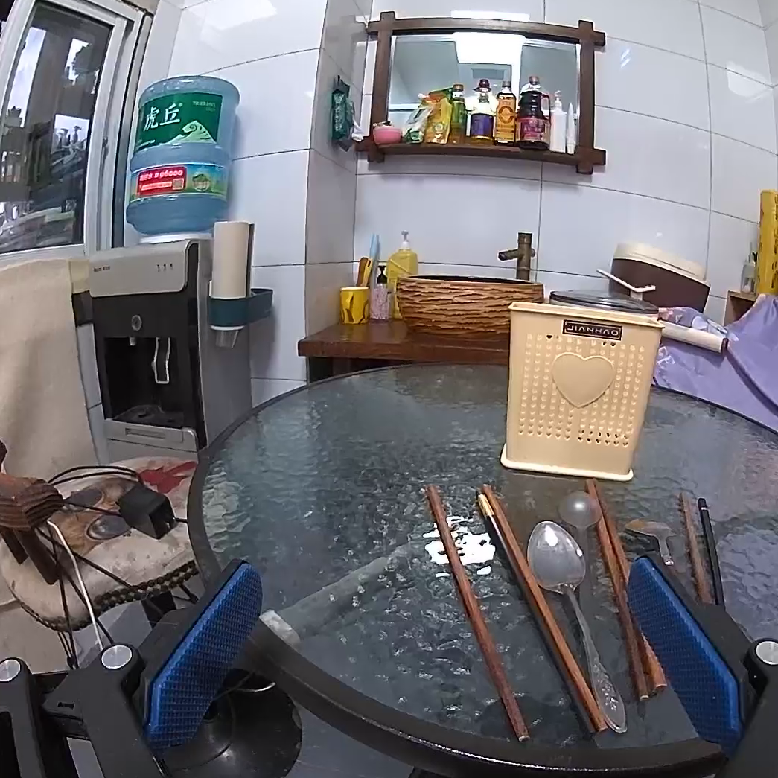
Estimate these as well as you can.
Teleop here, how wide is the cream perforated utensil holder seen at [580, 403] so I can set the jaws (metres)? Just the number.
0.133
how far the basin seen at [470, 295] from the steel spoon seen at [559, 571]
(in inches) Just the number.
32.7
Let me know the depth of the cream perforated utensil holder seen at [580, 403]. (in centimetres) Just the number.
41.2
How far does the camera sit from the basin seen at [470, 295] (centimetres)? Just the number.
101.2
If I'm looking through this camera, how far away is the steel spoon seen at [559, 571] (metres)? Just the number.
0.282
